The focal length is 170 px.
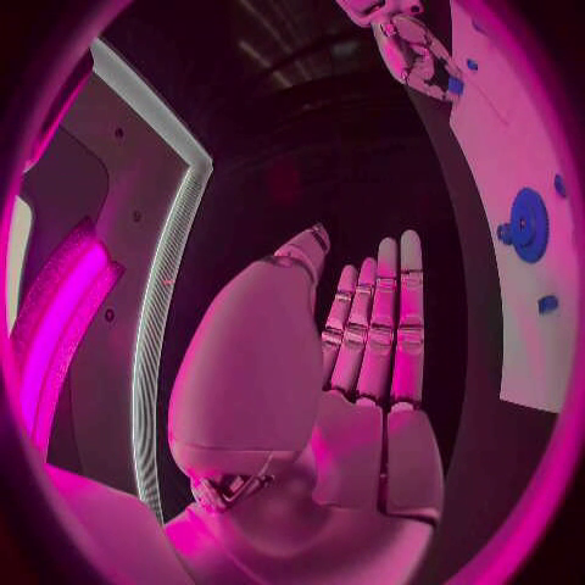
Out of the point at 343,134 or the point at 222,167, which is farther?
the point at 222,167

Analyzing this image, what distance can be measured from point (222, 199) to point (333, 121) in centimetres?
96.8

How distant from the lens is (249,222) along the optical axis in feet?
3.104

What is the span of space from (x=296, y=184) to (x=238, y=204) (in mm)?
441

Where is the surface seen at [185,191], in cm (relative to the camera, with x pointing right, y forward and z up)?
(-99.6, 120.6, 73.0)

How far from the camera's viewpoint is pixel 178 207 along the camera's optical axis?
1155mm

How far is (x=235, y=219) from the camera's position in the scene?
3.308 ft

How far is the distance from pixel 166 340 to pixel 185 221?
0.824 metres

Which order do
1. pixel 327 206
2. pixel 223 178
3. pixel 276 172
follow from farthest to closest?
pixel 223 178 → pixel 276 172 → pixel 327 206

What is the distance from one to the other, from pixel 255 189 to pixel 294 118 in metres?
0.693

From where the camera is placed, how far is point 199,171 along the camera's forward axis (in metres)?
1.314

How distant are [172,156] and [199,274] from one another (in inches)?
39.70

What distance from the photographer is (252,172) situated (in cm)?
110.5

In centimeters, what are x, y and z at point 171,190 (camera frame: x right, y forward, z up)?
(-107.7, 109.1, 70.5)

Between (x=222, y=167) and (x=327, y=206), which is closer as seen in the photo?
(x=327, y=206)

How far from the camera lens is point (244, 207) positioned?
3.316 ft

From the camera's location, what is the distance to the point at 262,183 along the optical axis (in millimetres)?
1010

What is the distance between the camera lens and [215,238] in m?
1.050

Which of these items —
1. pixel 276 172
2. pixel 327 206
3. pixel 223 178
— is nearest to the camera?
pixel 327 206

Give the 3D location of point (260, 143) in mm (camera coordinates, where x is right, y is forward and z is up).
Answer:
(-306, 1205, 1041)

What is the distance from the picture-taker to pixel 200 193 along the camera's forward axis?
1338 millimetres

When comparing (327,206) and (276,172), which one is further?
(276,172)

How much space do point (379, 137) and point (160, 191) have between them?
1628 millimetres
